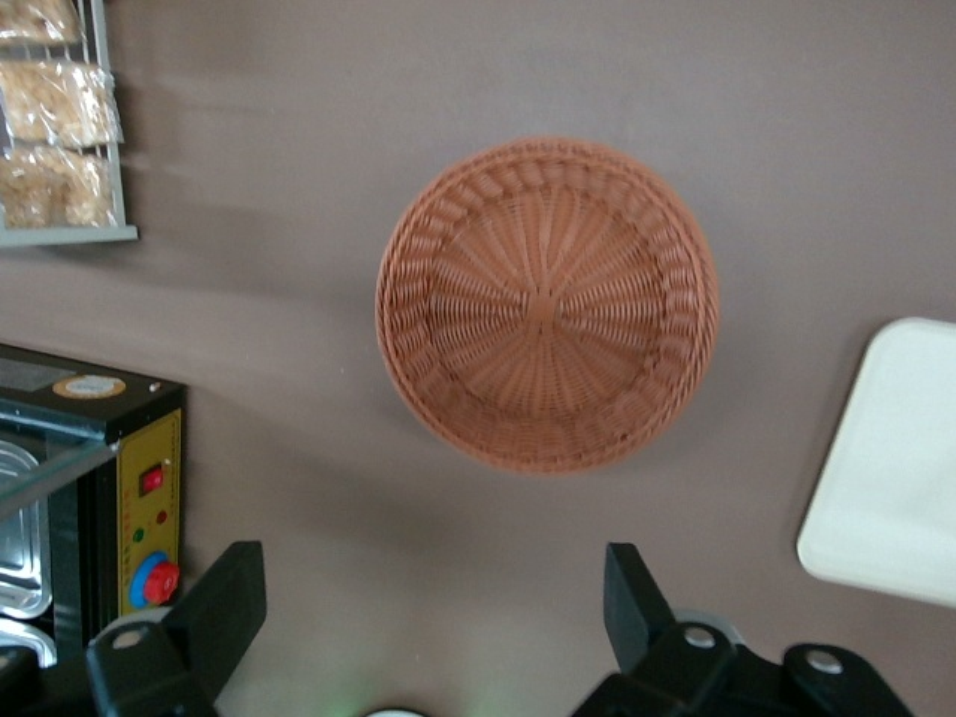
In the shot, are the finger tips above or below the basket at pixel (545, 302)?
below
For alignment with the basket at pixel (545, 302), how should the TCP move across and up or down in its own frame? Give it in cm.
7.4 cm to the right and 4.8 cm up
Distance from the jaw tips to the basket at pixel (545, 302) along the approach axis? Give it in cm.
39.0 cm
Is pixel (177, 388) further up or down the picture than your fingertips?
up
